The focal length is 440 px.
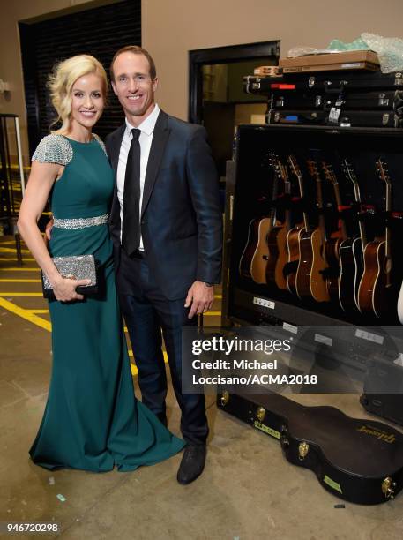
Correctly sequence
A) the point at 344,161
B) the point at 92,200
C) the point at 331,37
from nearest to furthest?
the point at 92,200, the point at 344,161, the point at 331,37

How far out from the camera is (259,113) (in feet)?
23.5

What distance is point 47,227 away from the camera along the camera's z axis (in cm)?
191

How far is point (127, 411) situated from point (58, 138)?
1258 millimetres

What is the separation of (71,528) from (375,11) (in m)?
3.71

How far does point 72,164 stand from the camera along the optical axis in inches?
66.3

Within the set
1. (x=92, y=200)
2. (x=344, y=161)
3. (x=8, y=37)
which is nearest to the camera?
(x=92, y=200)

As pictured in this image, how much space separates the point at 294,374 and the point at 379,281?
81 centimetres

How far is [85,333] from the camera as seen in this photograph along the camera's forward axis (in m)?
1.88

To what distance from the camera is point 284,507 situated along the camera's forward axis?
186 centimetres

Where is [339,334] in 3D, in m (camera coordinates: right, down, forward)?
(0.79, 0.37, 2.53)

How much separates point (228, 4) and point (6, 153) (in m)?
3.27

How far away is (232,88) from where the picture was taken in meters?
6.18

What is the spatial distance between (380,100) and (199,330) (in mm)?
1828

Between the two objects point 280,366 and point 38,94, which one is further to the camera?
point 38,94

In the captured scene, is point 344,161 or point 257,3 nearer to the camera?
point 344,161

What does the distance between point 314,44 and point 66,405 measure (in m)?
3.24

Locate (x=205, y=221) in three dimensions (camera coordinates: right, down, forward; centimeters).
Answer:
(2, -20, 176)

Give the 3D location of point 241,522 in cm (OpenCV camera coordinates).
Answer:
(16, 102, 178)

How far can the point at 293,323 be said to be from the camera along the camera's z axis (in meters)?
2.68

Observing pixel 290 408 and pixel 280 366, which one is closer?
pixel 290 408

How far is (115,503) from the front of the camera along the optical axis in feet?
6.10

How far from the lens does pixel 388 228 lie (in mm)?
2506
